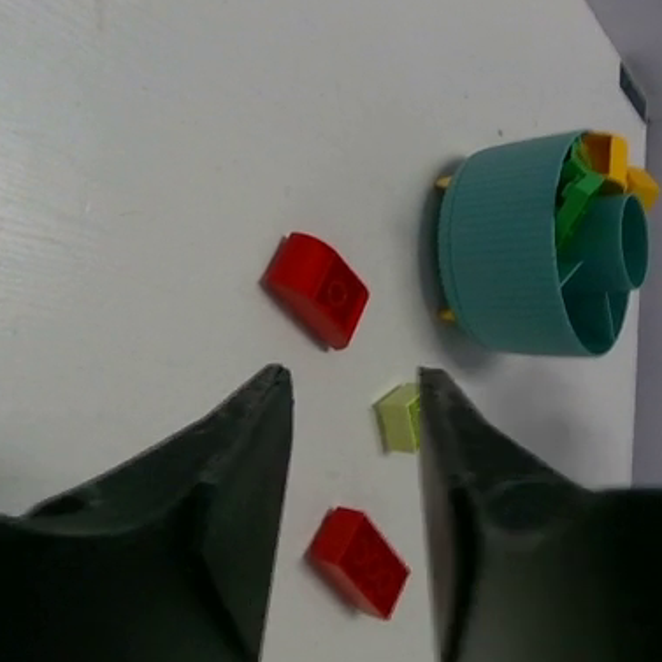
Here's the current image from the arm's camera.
In camera terms, the target is the red lego located at <359, 562>: what left/right, up/down and forward/back move should the green lego located at <397, 411> make to get there? Answer in cm.
Answer:
left: 2.2 cm, down: 7.4 cm, back: 4.0 cm
Is the red lego located at <359, 562> narrower than a width of 2 cm? Answer yes or no.
Answer:
no
From the camera's view, does the green lego located at <397, 411> sit to the right or to the left of the teal bowl located at <525, 299>?
Answer:
left
Which direction in the image, down or up, should the green lego located at <397, 411> be moved toward the teal bowl located at <525, 299>?
Answer:
up
